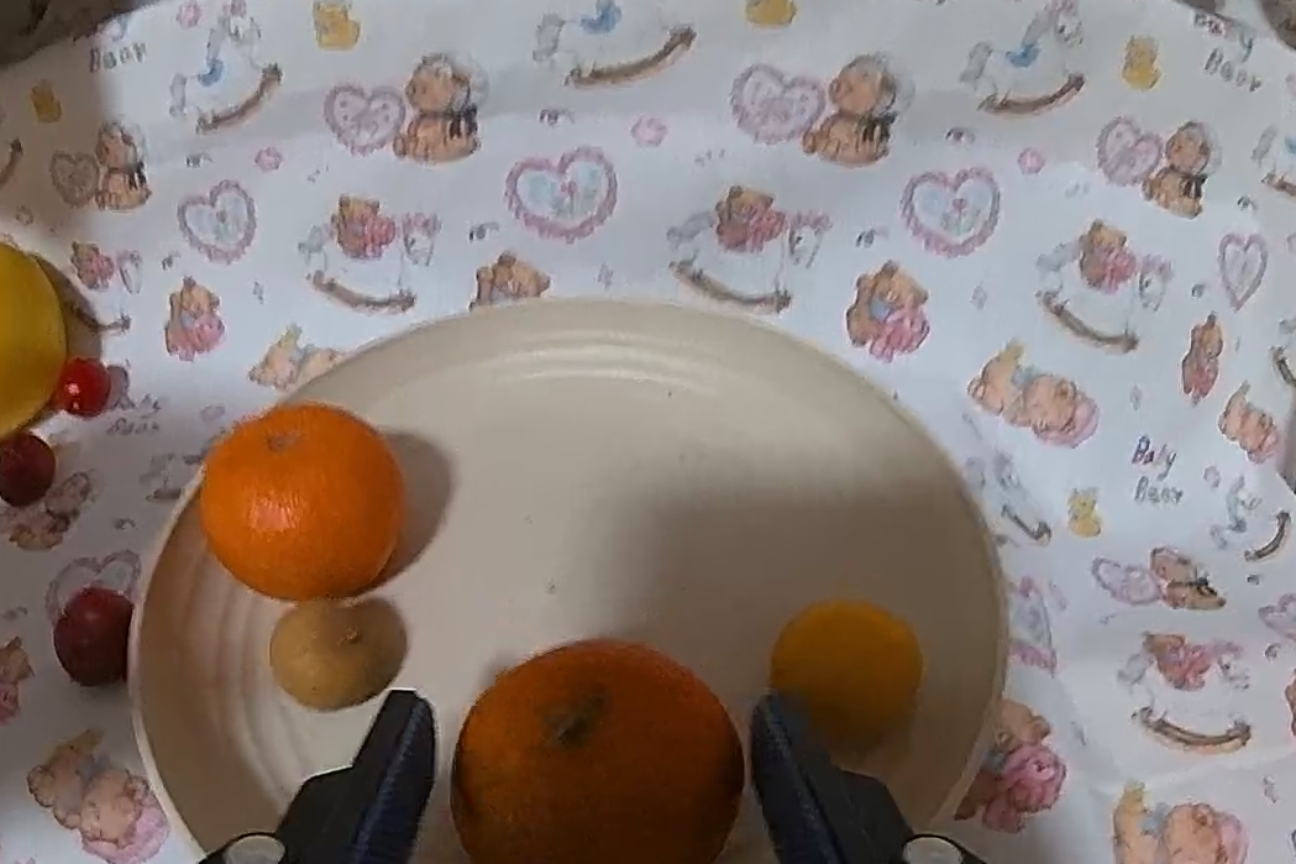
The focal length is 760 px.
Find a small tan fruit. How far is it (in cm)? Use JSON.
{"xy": [336, 656], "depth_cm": 15.2}
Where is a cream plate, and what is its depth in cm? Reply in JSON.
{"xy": [672, 477], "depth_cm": 20.2}
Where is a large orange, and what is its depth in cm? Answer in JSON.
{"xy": [597, 773], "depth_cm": 10.8}
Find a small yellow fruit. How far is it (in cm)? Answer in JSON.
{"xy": [844, 656], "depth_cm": 13.8}
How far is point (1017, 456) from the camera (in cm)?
23.5
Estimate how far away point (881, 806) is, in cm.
8.4
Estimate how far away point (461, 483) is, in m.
0.203
